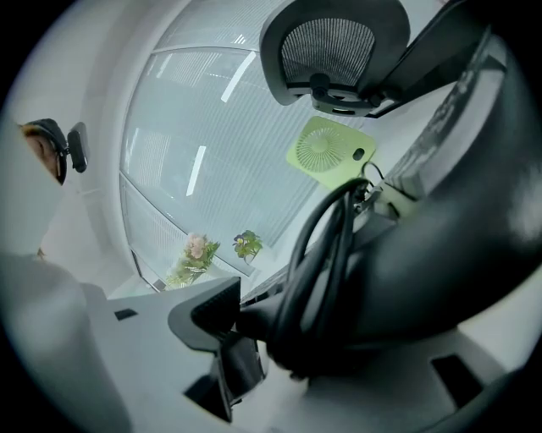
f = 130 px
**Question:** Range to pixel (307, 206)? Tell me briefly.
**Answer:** I'd say 17.5 inches.

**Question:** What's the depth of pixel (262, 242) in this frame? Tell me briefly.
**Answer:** Somewhere near 17.2 inches.

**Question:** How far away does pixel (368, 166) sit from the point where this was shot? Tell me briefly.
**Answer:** Looks like 7.3 inches.

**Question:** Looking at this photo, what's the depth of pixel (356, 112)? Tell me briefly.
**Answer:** Estimated at 6.8 inches.

